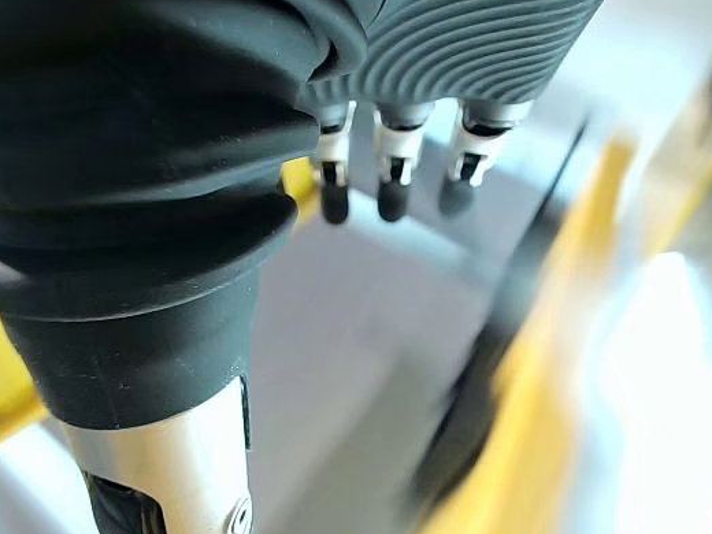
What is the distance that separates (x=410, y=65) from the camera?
0.266ft

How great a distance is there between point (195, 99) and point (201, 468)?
0.207ft

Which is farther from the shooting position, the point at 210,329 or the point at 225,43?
the point at 210,329

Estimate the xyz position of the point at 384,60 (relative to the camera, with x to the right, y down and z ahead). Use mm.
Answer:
(5, -39, 79)

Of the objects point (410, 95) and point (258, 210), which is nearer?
point (258, 210)

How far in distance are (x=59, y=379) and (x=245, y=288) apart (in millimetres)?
31

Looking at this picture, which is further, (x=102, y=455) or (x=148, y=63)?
(x=102, y=455)

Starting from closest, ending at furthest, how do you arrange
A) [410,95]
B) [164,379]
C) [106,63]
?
[106,63] < [164,379] < [410,95]

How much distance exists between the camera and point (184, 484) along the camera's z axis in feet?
0.242

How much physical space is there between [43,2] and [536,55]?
0.271ft

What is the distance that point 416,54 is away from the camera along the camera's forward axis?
0.078 metres

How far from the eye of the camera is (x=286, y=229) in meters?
0.068

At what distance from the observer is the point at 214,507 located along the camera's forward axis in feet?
0.262

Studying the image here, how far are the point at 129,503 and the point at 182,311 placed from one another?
40mm

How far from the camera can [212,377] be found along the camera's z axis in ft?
0.226

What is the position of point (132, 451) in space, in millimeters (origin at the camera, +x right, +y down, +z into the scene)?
(-38, 31, 68)

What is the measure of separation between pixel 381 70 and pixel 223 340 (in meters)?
0.059

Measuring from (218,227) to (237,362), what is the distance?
0.084ft

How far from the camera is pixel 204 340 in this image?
0.213 feet

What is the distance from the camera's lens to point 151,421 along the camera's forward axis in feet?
0.219

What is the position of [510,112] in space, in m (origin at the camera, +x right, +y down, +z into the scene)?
(0.047, -0.047, 0.127)

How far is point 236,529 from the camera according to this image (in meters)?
0.086

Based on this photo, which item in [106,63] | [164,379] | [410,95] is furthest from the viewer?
[410,95]
